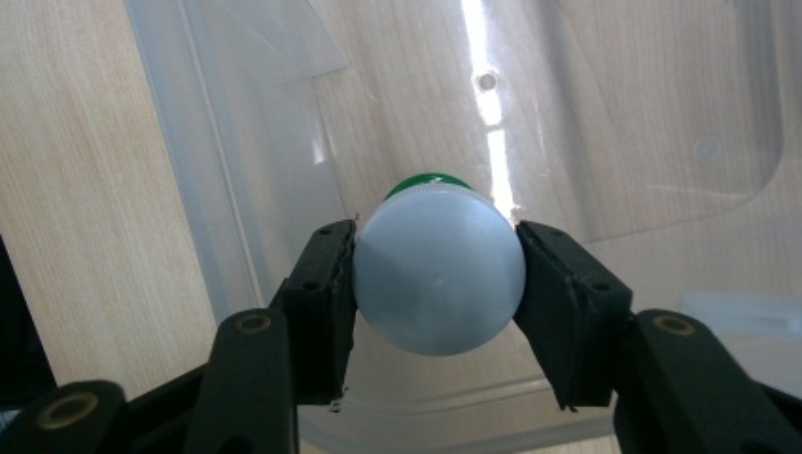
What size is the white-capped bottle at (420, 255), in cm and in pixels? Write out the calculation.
Real size ≈ 3.8 cm
Edge pixels: (372, 213), (502, 327)
Size in pixels = √((502 − 372)² + (327 − 213)²) = 173 px
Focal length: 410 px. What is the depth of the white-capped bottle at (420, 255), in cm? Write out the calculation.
Distance = focal length × real size ÷ size in pixels = 410 × 3.8 ÷ 173 = 9.0 cm
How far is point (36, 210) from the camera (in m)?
0.177
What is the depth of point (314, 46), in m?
0.162
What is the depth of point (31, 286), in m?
0.182
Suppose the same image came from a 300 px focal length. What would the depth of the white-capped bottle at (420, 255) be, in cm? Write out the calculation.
Distance = focal length × real size ÷ size in pixels = 300 × 3.8 ÷ 173 = 6.6 cm
